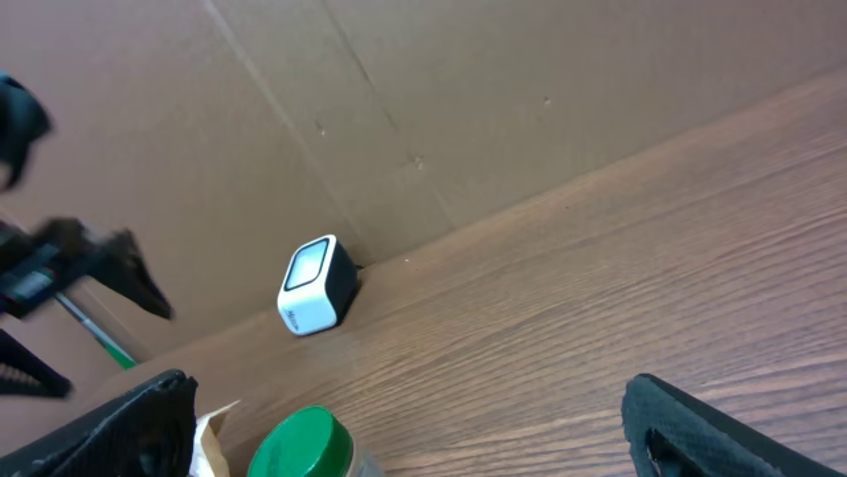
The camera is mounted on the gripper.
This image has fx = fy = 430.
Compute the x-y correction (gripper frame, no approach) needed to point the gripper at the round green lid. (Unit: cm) 7.2 centimetres left and 16.3 centimetres down.
